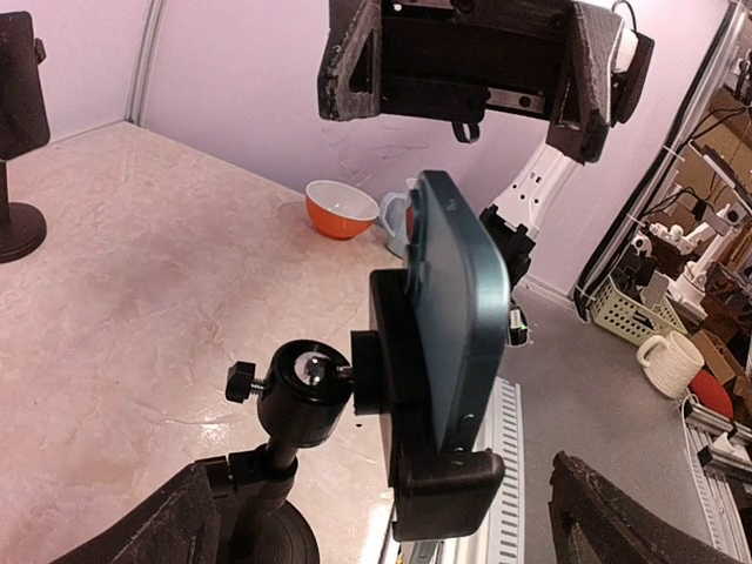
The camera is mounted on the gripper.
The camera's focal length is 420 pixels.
What's the range from the camera to the phone at pixel (458, 279)? Reply in plain English.
Answer:
The range from the camera to the phone at pixel (458, 279) is 7.5 cm.
The phone at pixel (458, 279) — how much sideways and how much up or down to line up? Reply in plain English.
Answer:
Pointing the fingers straight at the phone at pixel (458, 279) calls for a shift of 1.4 cm to the right and 5.5 cm up.
